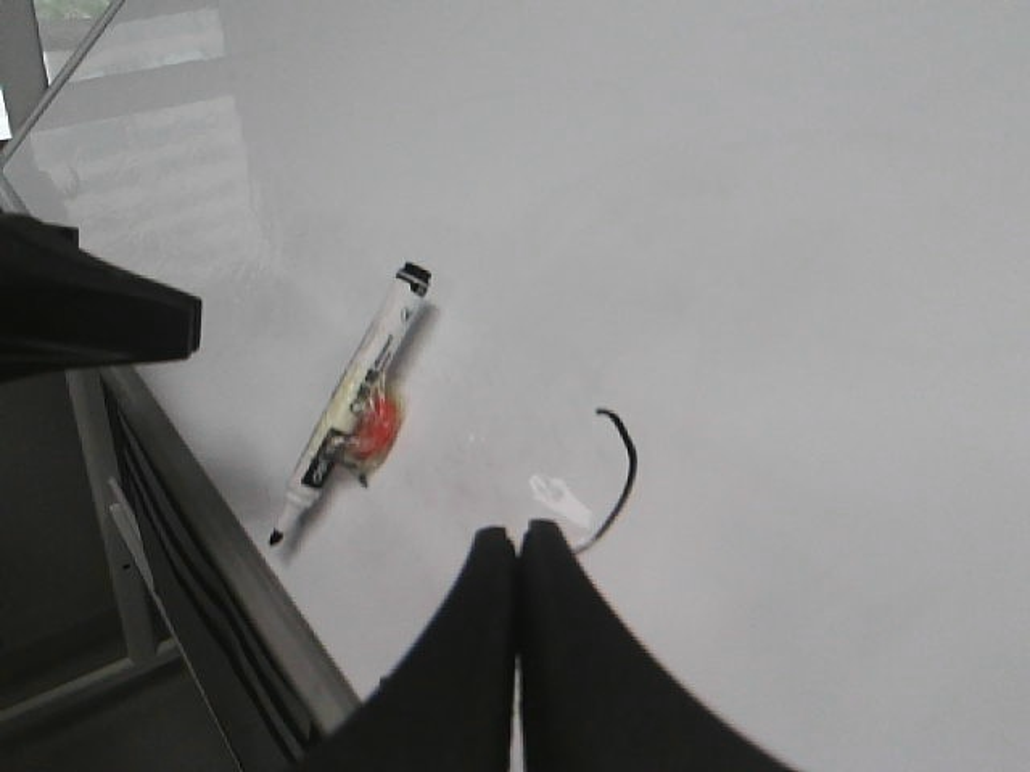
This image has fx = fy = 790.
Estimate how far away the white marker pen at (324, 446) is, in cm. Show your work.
Real span ≈ 13.6 cm
Edges: (273, 543), (421, 267)
Span in the image = √((421 - 273)² + (543 - 267)²) = 313 px
Depth = focal length × real span / span in the image = 790 × 13.6 / 313 = 34.3 cm
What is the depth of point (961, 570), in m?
0.224
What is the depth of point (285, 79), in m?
0.518
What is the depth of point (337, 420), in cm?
33.7
